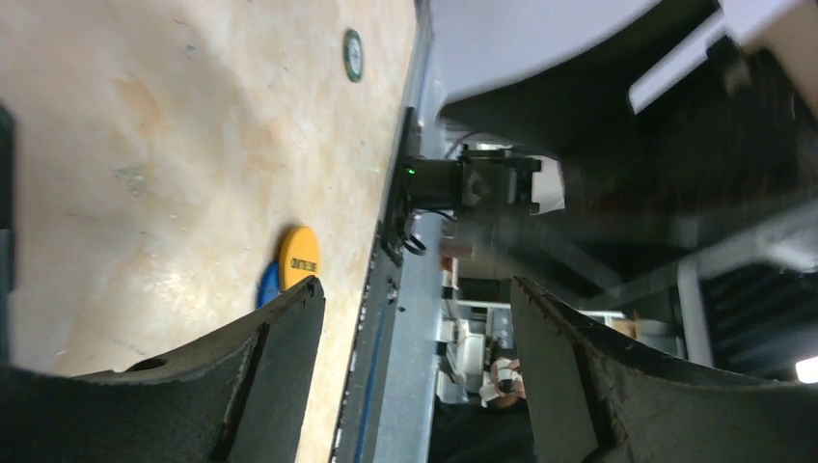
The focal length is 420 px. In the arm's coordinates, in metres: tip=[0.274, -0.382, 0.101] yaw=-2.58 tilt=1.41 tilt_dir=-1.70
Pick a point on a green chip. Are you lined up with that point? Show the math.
Green chip: at (353, 47)
Where the gripper would land if it went straight down: (198, 277)
Gap right in the picture: about 0.163 m
Gap up in the picture: about 0.166 m
Picture right, in the arm's axes = (cos(yaw), sin(yaw)) = (cos(-2.58), sin(-2.58)) = (-0.846, -0.533)
Picture up, in the arm's axes = (-sin(yaw), cos(yaw)) = (0.533, -0.846)
Move = gap right * picture right + gap up * picture up = 0.163 * (-0.846, -0.533) + 0.166 * (0.533, -0.846) = (-0.049, -0.227) m
New position = tip + move = (0.274, -0.382) + (-0.049, -0.227) = (0.225, -0.609) m
Distance to move = sqrt((-0.049)^2 + (-0.227)^2) = 0.232 m
Lined up (within 0.02 m)? 0.232 >= 0.02, so no
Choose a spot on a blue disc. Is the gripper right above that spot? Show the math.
Blue disc: at (271, 279)
Where the gripper would land if it went straight down: (198, 277)
Gap right in the picture: about 0.052 m
Gap up in the picture: about -0.007 m
Picture right, in the arm's axes = (cos(yaw), sin(yaw)) = (cos(-2.58), sin(-2.58)) = (-0.846, -0.533)
Picture up, in the arm's axes = (-sin(yaw), cos(yaw)) = (0.533, -0.846)
Move = gap right * picture right + gap up * picture up = 0.052 * (-0.846, -0.533) + (-0.007) * (0.533, -0.846) = (-0.048, -0.022) m
New position = tip + move = (0.274, -0.382) + (-0.048, -0.022) = (0.226, -0.404) m
Distance to move = sqrt((-0.048)^2 + (-0.022)^2) = 0.053 m
Lined up (within 0.02 m)? 0.053 >= 0.02, so no
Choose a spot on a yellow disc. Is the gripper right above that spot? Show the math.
Yellow disc: at (299, 258)
Where the gripper would land if it went straight down: (198, 277)
Gap right in the picture: about 0.076 m
Gap up in the picture: about 0.004 m
Picture right, in the arm's axes = (cos(yaw), sin(yaw)) = (cos(-2.58), sin(-2.58)) = (-0.846, -0.533)
Picture up, in the arm's axes = (-sin(yaw), cos(yaw)) = (0.533, -0.846)
Move = gap right * picture right + gap up * picture up = 0.076 * (-0.846, -0.533) + 0.004 * (0.533, -0.846) = (-0.062, -0.044) m
New position = tip + move = (0.274, -0.382) + (-0.062, -0.044) = (0.212, -0.426) m
Distance to move = sqrt((-0.062)^2 + (-0.044)^2) = 0.076 m
Lined up (within 0.02 m)? 0.076 >= 0.02, so no
